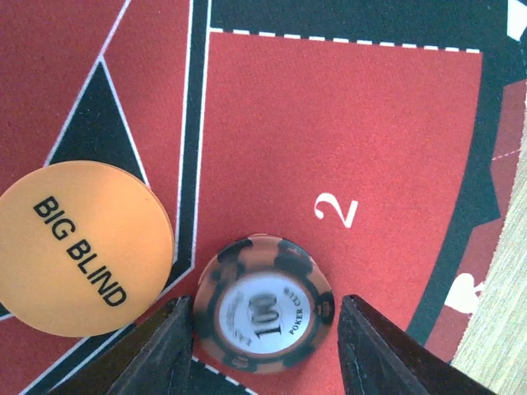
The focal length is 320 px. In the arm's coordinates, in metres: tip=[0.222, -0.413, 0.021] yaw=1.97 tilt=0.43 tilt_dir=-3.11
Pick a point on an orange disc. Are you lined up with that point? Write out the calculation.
Orange disc: at (86, 236)
Where the gripper would land: (264, 316)
Offset right in the image ≈ -0.049 m
Offset up in the image ≈ 0.025 m
Image right, in the arm's axes = (cos(yaw), sin(yaw)) = (cos(1.97), sin(1.97)) = (-0.389, 0.921)
Image up, in the arm's axes = (-sin(yaw), cos(yaw)) = (-0.921, -0.389)
Move = offset right × image right + offset up × image up = -0.049 × (-0.389, 0.921) + 0.025 × (-0.921, -0.389) = (-0.004, -0.055) m
Target = tip + move = (0.222, -0.413) + (-0.004, -0.055) = (0.218, -0.468) m
Distance to move = √((-0.004)² + (-0.055)²) = 0.055 m
Lined up (within 0.02 m)? 0.055 ≥ 0.02, so no
